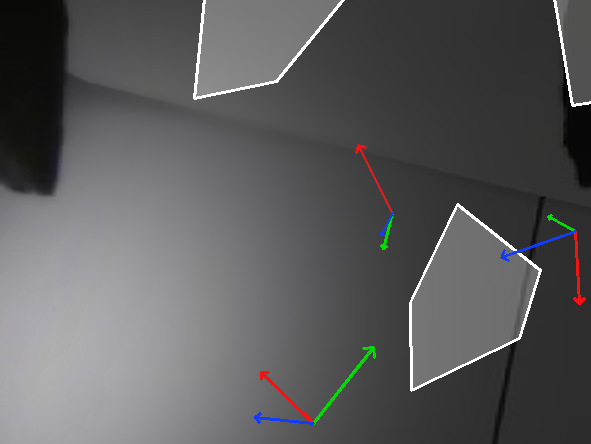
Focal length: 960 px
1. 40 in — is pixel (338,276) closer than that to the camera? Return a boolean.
true
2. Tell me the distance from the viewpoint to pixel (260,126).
The camera is 28.6 in from pixel (260,126).
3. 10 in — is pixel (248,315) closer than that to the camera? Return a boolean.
false
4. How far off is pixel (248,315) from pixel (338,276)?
I get 2.7 in.
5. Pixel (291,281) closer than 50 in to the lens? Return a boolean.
true
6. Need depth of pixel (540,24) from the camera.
It's 22.5 in away.
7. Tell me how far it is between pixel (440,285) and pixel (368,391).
It comes to 3.8 in.
